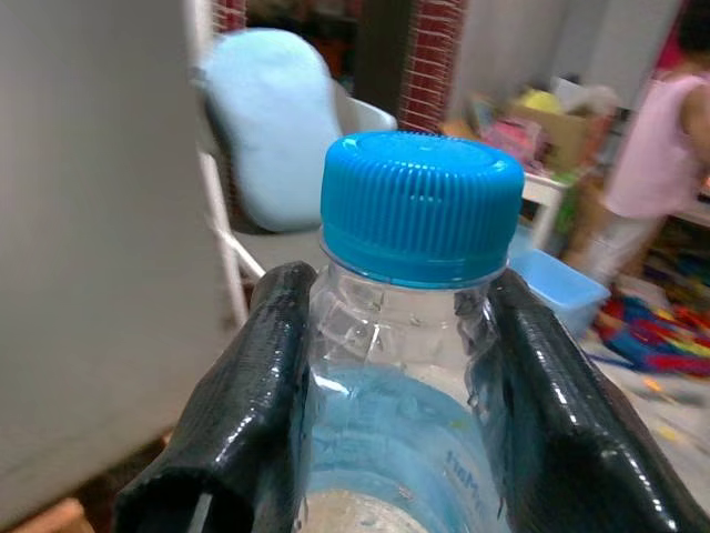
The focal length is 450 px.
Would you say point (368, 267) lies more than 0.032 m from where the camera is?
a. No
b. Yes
b
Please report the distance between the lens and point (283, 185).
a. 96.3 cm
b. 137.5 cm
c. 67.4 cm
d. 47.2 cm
a
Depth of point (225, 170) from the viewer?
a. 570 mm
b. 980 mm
b
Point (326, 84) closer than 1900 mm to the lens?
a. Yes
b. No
a
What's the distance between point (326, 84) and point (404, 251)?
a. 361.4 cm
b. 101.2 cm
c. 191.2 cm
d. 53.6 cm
b
